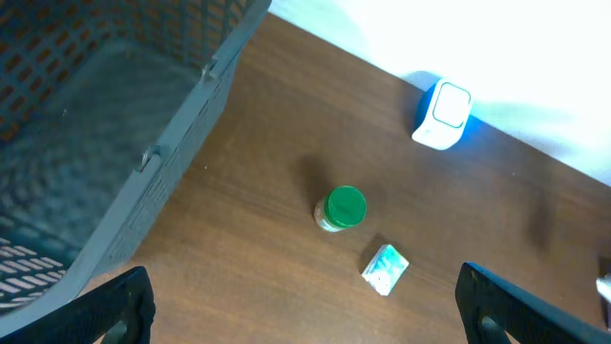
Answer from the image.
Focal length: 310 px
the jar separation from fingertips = 40.8 centimetres
